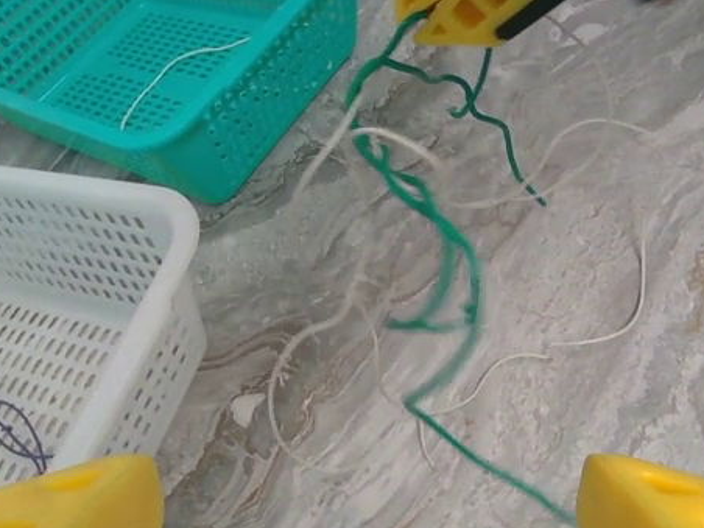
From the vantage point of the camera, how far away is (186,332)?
338mm

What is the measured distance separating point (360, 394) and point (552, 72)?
27.3cm

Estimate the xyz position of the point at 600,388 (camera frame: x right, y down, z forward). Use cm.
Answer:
(12.5, 6.3, 30.6)

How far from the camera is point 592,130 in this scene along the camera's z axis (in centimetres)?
40.0

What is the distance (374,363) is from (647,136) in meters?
0.227

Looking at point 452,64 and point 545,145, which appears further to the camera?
point 452,64

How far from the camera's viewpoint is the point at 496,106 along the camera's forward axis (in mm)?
435

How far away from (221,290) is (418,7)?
0.251m

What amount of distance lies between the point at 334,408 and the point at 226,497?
0.073 meters

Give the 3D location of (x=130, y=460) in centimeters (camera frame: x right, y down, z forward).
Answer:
(-3.1, 2.8, 8.7)

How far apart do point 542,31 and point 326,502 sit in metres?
0.375

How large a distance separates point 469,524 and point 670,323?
0.146 meters

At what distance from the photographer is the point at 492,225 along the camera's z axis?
0.379m

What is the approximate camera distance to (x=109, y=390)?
255 millimetres

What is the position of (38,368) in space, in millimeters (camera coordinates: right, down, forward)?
(-208, 69, 405)

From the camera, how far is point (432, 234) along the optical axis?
387mm

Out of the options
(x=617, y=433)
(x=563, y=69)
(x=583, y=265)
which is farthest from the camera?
(x=563, y=69)

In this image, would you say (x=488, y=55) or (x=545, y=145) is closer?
(x=545, y=145)

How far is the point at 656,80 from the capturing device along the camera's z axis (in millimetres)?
409

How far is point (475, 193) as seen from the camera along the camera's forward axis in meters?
0.396

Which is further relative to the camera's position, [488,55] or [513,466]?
[488,55]

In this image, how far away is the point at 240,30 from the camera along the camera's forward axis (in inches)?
22.51

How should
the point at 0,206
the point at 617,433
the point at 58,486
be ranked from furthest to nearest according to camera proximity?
the point at 0,206 → the point at 617,433 → the point at 58,486
